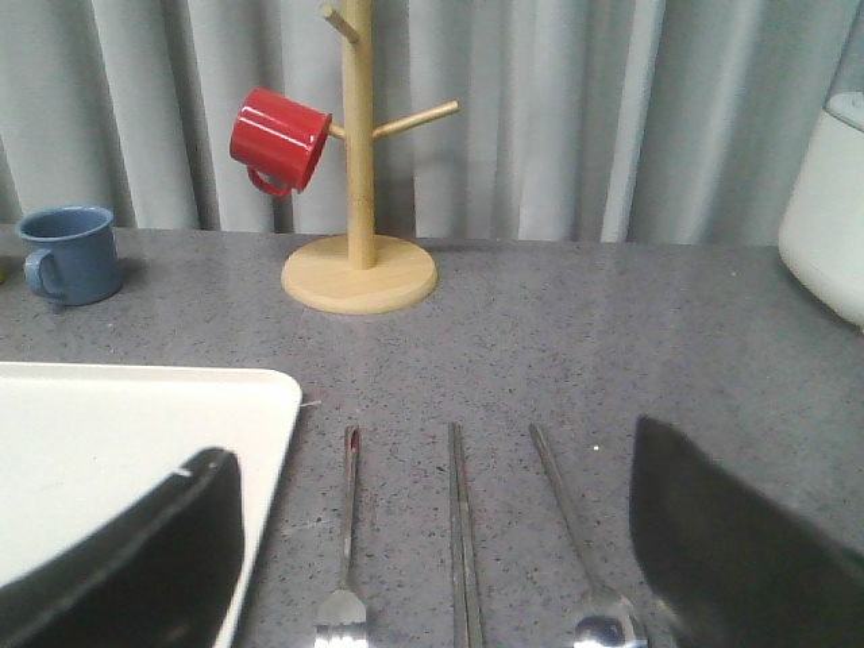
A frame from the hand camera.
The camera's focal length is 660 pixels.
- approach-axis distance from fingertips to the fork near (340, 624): 14.2 cm.
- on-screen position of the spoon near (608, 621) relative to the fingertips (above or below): Below.
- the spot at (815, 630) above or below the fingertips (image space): Below.
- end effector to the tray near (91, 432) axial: 28.4 cm.
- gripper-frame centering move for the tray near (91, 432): 22.6 cm left and 16.0 cm down.
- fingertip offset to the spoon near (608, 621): 8.5 cm right, 19.1 cm down and 16.0 cm forward.
